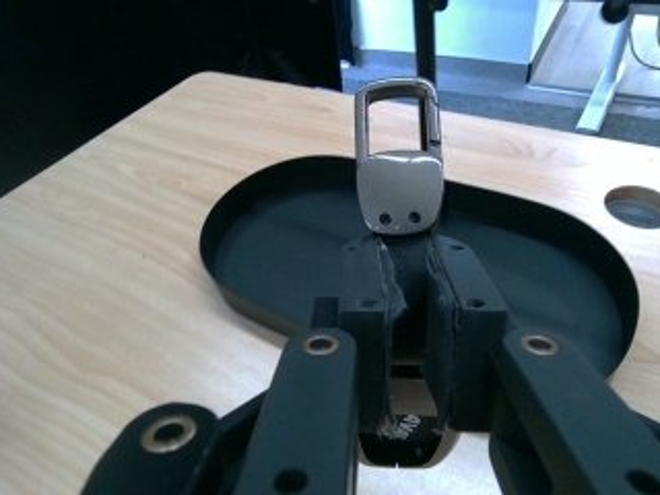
Q1. Between the tray at (x=269, y=242) and the silver metal clasp at (x=399, y=170), which is at greater depth? Reply in plain English.
A1. That's the tray.

Q2. how far away is the point at (x=654, y=40) from the tray at (x=269, y=242)
No need to be exact. Reply in plain English.
A2. Best guess: 217 cm.

Q3. Along the viewing direction, how far away is the point at (x=91, y=382)? No need to be exact. Reply in plain English.
A3. I'd estimate 30 cm.

Q4. camera to the point at (x=130, y=238) longer than camera to the point at (x=654, y=40)? Answer yes or no.
A4. No.

Q5. Note to self: check how much farther the point at (x=194, y=262) is from the camera than the point at (x=623, y=386). No need to be exact. Reply in plain English.
A5. 12 cm farther.

Q6. Who's farther from the camera here, the point at (x=630, y=283) or the point at (x=229, y=244)? Reply in plain English.
A6. The point at (x=229, y=244), I'd say.

